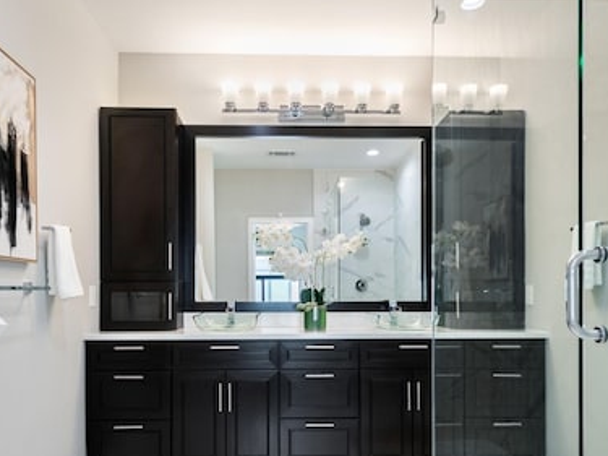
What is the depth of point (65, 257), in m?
2.678
